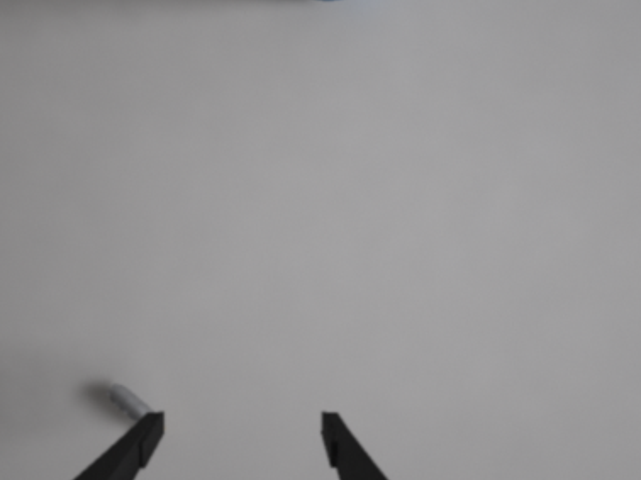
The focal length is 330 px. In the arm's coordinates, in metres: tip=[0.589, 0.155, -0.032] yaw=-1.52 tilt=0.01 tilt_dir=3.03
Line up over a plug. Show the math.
Plug: pixel (128, 402)
Spot straight below the gripper: (250, 369)
Offset right in the image ≈ -0.069 m
Offset up in the image ≈ -0.016 m
Image right, in the arm's axes = (cos(yaw), sin(yaw)) = (cos(-1.52), sin(-1.52)) = (0.051, -0.999)
Image up, in the arm's axes = (-sin(yaw), cos(yaw)) = (0.999, 0.051)
Move = offset right × image right + offset up × image up = -0.069 × (0.051, -0.999) + (-0.016) × (0.999, 0.051) = (-0.020, 0.068) m
New position = tip + move = (0.589, 0.155) + (-0.020, 0.068) = (0.569, 0.223) m
Distance to move = √((-0.020)² + 0.068²) = 0.071 m
Lined up before moving (within 0.02 m)? 0.071 ≥ 0.02, so no
